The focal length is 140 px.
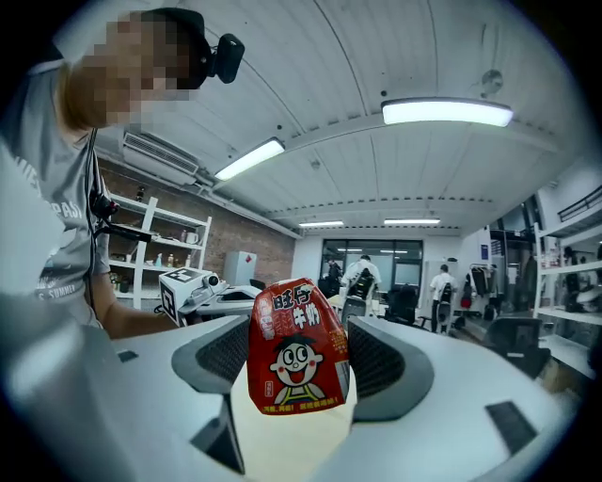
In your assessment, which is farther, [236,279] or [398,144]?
[236,279]

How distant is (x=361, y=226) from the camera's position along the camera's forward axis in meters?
4.746

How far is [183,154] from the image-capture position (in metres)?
1.727

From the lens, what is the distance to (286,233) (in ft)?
18.155

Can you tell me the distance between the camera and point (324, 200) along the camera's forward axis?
3.338 meters

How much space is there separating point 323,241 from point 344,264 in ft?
3.895

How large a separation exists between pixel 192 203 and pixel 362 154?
10.957 feet

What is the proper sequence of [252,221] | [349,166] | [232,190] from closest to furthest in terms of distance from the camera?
[349,166], [232,190], [252,221]

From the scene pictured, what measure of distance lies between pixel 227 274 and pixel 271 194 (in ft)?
7.150

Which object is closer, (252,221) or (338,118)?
(338,118)

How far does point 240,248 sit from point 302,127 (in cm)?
319.3

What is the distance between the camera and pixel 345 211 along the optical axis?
10.701 ft

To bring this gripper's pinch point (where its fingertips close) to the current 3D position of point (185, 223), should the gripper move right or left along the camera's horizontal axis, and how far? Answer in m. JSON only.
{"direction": "left", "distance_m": 2.169}

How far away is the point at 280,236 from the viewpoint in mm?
5277

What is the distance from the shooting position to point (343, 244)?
5.200 m

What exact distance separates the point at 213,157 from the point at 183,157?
0.488 m

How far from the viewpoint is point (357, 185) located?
2.501 m

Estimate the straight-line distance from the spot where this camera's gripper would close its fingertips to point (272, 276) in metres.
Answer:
4.971

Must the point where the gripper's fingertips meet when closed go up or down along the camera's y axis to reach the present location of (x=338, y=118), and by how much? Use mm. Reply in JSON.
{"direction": "up", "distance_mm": 1471}

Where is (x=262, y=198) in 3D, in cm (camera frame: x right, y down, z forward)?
(-84.2, -123.1, 352.5)

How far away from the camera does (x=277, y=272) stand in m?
5.176

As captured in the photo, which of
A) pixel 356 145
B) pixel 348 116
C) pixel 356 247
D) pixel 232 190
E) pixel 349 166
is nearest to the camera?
pixel 348 116

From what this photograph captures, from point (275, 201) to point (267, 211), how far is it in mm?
819

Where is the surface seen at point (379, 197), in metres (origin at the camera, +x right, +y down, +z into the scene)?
(1.803, -1.049, 2.727)

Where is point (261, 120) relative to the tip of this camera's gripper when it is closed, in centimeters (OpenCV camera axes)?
(-40.4, -155.1, 124.5)

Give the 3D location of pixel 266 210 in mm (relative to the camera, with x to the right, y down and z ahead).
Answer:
(-907, -1115, 4354)

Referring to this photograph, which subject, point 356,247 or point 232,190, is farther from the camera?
point 356,247
